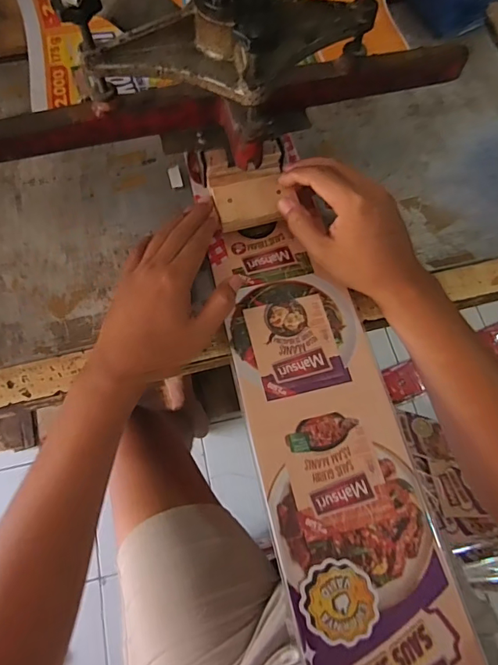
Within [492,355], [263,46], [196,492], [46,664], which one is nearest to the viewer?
[263,46]

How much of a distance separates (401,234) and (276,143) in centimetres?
15.8

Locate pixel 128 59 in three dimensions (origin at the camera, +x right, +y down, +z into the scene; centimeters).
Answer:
(-10.1, -22.9, 36.1)

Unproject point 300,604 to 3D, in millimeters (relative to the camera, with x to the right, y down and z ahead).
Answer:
(37, 197, 354)

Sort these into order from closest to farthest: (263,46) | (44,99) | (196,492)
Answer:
1. (263,46)
2. (44,99)
3. (196,492)

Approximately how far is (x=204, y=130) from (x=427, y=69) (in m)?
0.245

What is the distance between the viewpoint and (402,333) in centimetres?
42.0

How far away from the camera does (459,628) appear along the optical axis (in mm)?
356

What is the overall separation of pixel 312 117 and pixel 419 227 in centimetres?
18.2

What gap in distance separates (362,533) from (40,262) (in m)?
0.377

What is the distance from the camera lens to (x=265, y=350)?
41.8 cm

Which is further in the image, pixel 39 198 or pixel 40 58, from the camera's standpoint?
pixel 40 58

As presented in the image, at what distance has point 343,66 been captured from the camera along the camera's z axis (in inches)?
17.08

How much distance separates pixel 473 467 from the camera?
425mm

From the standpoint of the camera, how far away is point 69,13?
30.8 centimetres

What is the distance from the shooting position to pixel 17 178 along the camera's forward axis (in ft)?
1.560

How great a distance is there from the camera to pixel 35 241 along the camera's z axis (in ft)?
1.473

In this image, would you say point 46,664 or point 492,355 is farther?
point 492,355

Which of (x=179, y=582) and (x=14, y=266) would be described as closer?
(x=14, y=266)

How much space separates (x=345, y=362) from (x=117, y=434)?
206 millimetres

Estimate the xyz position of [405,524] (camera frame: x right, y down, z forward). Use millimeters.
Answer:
(122, 148, 377)

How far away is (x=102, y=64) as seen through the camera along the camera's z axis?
14.03 inches

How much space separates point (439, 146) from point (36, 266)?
45.8 cm
